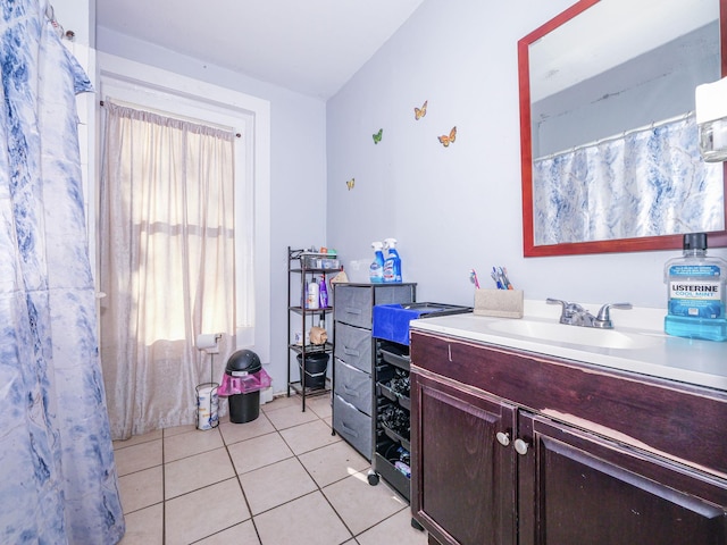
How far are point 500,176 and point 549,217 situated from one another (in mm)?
304

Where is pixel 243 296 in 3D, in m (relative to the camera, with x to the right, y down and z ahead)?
(-0.99, 0.20, 2.53)

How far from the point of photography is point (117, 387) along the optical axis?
201cm

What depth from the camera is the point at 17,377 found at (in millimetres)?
804

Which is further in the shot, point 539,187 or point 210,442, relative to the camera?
point 210,442

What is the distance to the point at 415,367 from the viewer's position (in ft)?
3.88

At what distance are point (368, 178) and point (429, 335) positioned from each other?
1.51 m

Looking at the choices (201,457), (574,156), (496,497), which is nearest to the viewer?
(496,497)

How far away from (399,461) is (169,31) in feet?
9.78

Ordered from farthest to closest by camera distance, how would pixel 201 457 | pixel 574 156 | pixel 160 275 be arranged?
1. pixel 160 275
2. pixel 201 457
3. pixel 574 156

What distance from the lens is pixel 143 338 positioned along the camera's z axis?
82.4 inches

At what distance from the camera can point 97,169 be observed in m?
1.75

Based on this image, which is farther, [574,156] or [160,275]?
[160,275]

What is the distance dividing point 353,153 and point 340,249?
79 cm

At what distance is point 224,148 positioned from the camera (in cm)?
240

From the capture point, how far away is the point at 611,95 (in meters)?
1.05

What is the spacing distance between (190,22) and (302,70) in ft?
2.57

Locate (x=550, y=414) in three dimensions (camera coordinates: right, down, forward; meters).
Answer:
(0.46, 0.35, 0.75)

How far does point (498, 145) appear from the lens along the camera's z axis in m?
1.41

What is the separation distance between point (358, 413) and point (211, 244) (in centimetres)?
165

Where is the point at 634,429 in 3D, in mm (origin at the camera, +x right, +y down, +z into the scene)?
(537, 312, 606)

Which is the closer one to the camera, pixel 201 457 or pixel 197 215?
pixel 201 457

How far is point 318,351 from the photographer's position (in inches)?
101
